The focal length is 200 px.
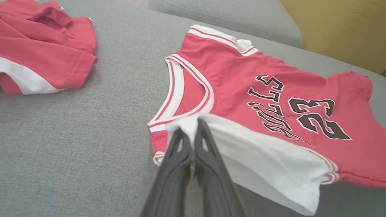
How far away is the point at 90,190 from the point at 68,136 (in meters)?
0.07

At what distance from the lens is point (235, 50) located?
14.49 inches

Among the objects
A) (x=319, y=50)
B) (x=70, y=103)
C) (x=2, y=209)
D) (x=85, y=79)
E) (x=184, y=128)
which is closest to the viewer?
(x=184, y=128)

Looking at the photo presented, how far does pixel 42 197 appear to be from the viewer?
0.19 metres

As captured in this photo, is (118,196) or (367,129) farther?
(367,129)

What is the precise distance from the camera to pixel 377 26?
60.6 centimetres

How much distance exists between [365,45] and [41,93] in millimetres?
886

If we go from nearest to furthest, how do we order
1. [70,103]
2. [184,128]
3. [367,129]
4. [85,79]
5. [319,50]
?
[184,128] < [70,103] < [85,79] < [367,129] < [319,50]

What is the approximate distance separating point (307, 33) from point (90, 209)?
34.68 inches

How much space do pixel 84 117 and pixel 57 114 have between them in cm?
3.0

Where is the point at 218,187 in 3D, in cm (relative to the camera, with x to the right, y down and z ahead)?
(0.9, 2.7, 6.9)

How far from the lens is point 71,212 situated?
0.626ft

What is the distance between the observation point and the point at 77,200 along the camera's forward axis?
0.20 m

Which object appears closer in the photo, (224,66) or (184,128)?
(184,128)

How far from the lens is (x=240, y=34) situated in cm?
51.4

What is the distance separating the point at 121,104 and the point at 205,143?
0.665 ft

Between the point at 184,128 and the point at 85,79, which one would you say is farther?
the point at 85,79

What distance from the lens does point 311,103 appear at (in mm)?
344

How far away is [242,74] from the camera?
1.157ft

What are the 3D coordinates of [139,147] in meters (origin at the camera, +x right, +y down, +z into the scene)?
(-0.064, 0.046, 0.238)

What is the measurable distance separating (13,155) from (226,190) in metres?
0.24

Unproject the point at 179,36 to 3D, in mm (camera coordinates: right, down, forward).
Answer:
(-26, -146, 411)

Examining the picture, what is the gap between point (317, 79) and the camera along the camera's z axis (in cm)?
38.0
